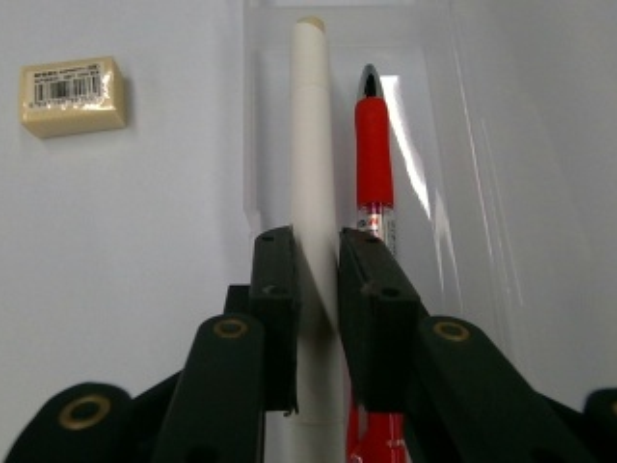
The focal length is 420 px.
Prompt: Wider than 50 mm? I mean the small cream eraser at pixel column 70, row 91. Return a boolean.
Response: false

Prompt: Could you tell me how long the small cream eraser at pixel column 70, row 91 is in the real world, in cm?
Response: approx. 3.4 cm

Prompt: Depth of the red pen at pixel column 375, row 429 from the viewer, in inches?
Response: approx. 4.5 in

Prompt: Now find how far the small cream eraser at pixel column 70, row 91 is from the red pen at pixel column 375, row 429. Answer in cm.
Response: approx. 14.4 cm

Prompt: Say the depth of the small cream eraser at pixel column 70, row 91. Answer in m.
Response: approx. 0.143 m

